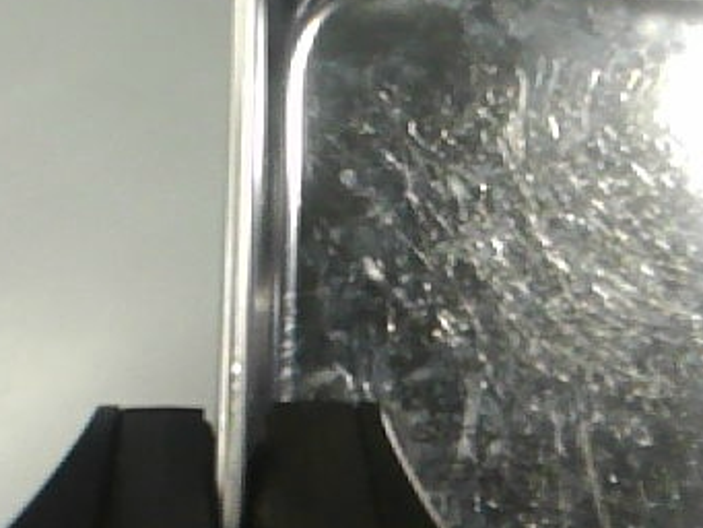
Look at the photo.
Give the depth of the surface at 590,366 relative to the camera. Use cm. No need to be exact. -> Around 16 cm.
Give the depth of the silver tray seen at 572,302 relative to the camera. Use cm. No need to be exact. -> Around 16 cm.
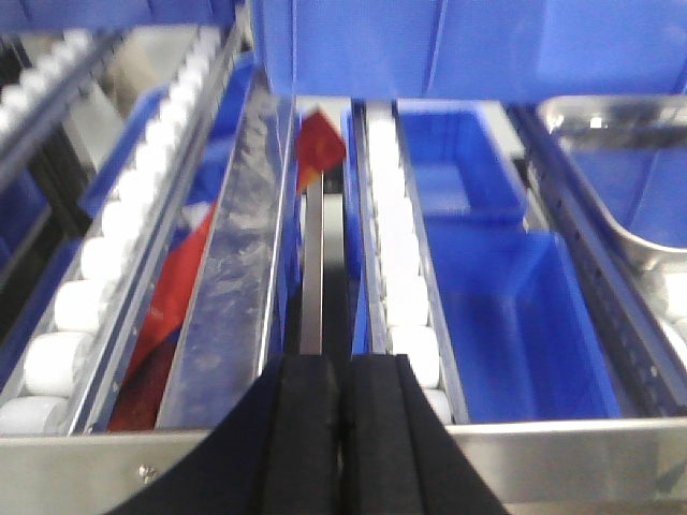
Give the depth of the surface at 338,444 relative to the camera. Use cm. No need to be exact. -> Around 8 cm.
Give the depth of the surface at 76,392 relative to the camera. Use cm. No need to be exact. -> Around 24 cm.
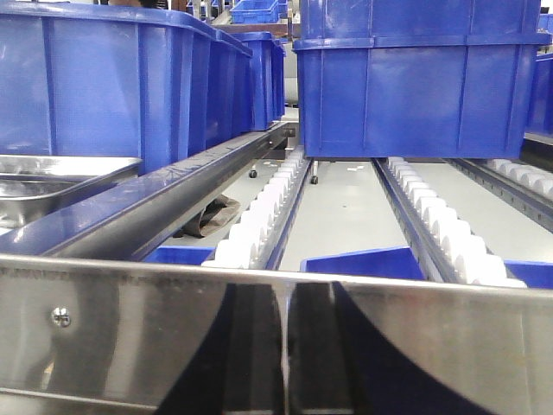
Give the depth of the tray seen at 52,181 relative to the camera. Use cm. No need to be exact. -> Around 43 cm.
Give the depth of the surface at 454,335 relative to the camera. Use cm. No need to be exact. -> Around 17 cm.
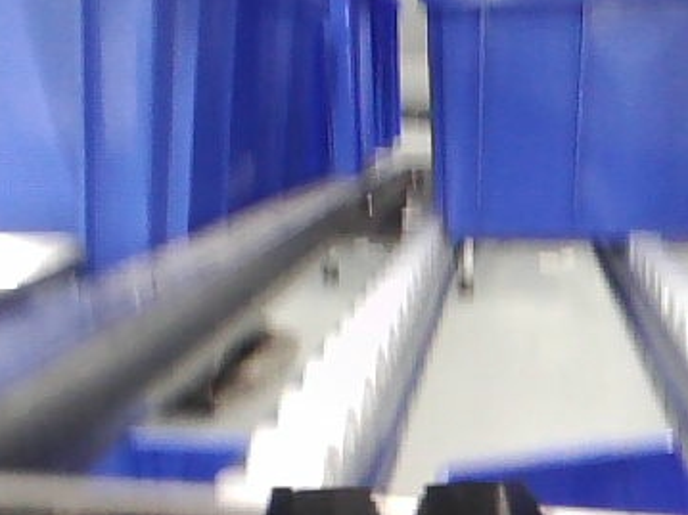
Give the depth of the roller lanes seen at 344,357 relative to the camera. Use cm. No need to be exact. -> Around 37 cm.
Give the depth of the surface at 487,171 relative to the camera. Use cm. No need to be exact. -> Around 64 cm.
